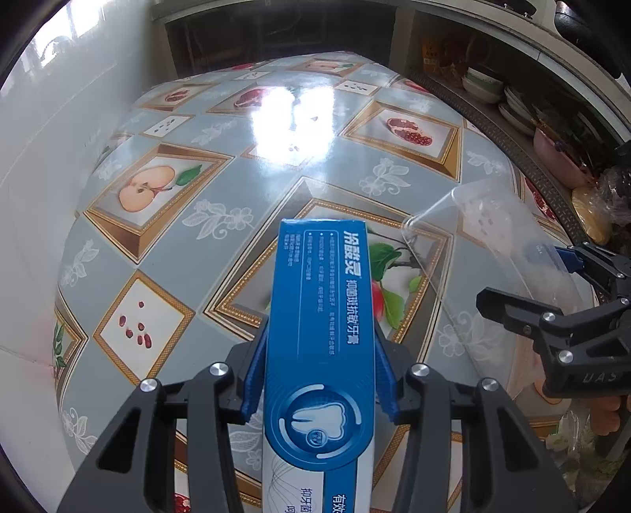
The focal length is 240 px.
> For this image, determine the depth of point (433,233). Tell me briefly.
Looks like 17.0 cm.
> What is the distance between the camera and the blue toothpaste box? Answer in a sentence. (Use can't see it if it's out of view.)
That's 10.1 cm.
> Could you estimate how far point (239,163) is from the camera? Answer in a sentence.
It's 20.5 cm away.
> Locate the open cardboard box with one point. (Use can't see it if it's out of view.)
can't see it
